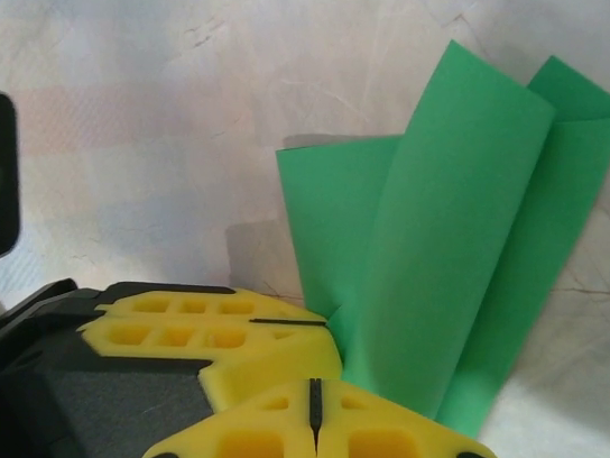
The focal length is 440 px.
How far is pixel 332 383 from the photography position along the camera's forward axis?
8.6 cm

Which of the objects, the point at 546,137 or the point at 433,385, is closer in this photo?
the point at 546,137

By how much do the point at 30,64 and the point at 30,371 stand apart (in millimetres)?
202

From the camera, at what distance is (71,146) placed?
228mm

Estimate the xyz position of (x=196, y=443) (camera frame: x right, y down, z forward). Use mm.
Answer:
(-16, 32, 66)

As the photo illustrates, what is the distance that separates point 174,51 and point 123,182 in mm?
75

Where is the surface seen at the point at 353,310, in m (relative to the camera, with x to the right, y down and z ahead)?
(0.013, 0.021, 0.114)

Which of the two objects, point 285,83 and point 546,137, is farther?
point 285,83

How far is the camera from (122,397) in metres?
0.094

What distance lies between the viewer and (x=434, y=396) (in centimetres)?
9.6

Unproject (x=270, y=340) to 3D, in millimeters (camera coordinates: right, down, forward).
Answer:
(-8, 28, 109)

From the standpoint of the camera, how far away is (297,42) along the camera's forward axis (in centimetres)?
10.7

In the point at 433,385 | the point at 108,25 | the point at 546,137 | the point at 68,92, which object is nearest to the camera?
the point at 546,137

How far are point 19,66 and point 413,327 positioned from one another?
0.265m

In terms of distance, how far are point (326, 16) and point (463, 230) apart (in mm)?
57

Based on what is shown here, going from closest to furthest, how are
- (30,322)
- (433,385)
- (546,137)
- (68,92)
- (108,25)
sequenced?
1. (546,137)
2. (433,385)
3. (30,322)
4. (108,25)
5. (68,92)

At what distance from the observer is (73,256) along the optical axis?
0.907 ft

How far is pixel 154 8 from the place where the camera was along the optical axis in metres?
0.144

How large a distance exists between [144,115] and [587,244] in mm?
150

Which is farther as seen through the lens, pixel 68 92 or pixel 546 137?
pixel 68 92

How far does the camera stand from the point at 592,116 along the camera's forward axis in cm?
6.9

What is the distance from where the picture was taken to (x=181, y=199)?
0.544 ft
